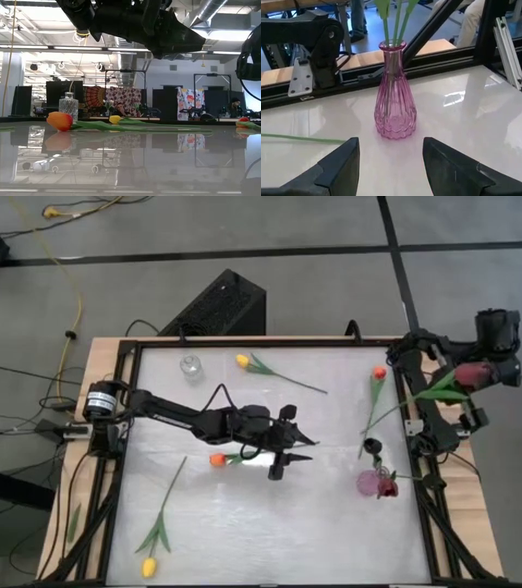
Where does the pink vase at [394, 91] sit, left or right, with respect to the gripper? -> right
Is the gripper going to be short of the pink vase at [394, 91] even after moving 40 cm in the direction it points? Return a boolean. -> false
